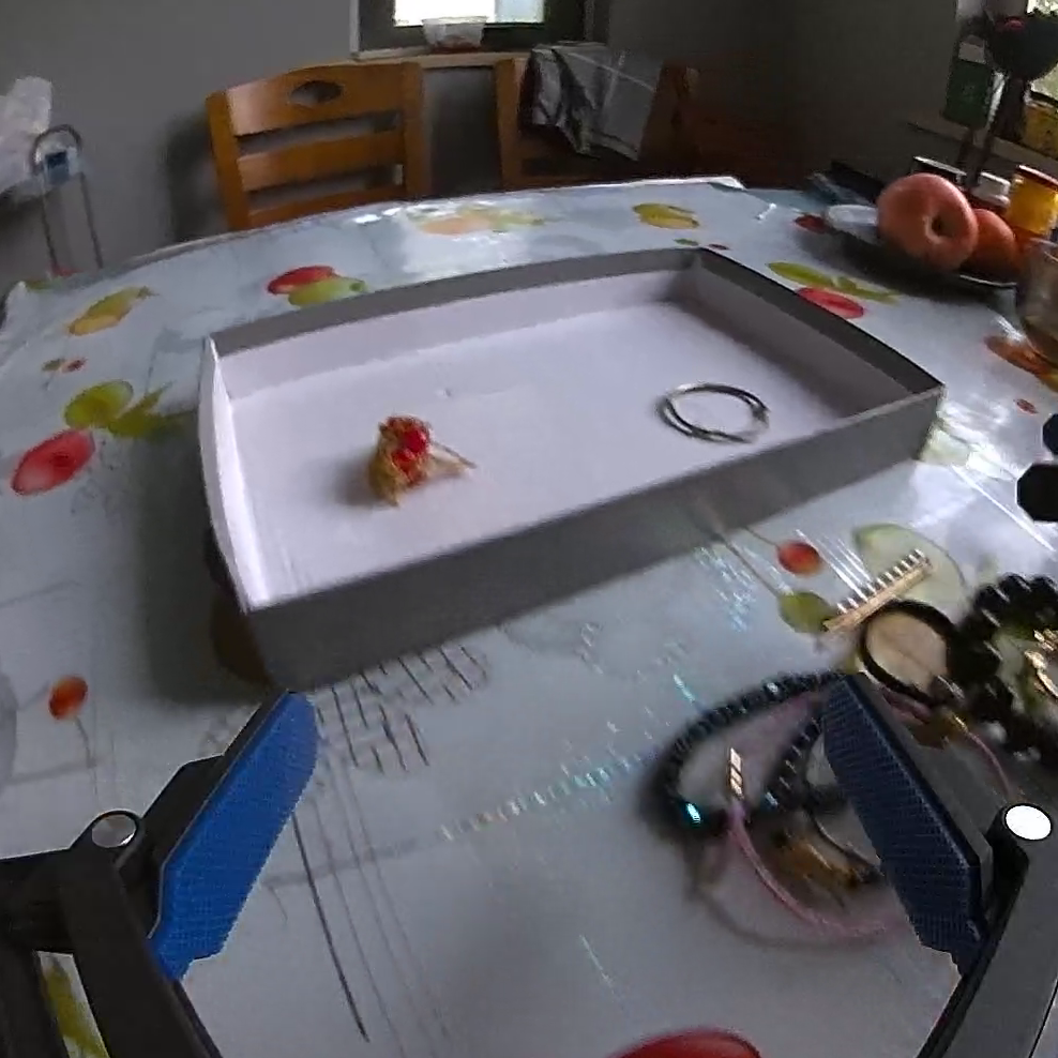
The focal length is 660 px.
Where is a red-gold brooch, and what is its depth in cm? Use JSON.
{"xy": [406, 456], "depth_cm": 23.8}
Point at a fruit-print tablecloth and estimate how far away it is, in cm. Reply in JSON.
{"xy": [36, 658], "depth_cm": 17.1}
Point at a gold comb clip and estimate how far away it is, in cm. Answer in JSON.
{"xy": [874, 599], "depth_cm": 21.4}
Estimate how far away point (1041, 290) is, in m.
0.378
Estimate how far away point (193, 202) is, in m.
1.042
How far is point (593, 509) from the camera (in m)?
0.186
